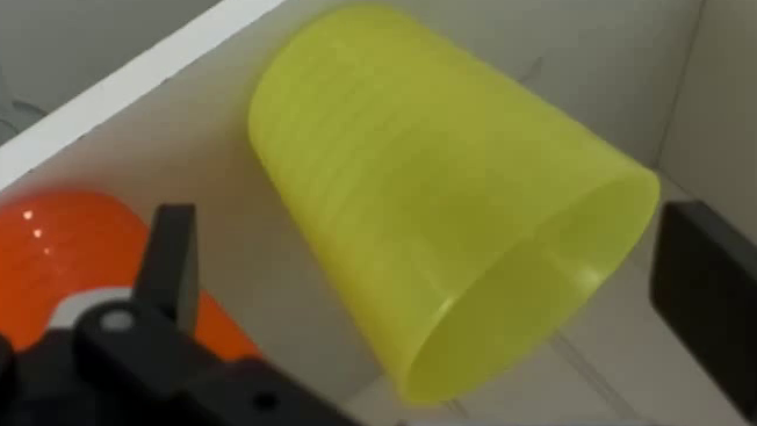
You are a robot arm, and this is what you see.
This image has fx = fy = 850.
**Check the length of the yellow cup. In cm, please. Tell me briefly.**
The true length of the yellow cup, not its pixel size, is 10.0 centimeters.

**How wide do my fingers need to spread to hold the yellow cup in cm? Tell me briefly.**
The yellow cup has a width of 6.5 centimeters.

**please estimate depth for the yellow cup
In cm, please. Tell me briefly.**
The depth of the yellow cup is 17.7 centimeters.

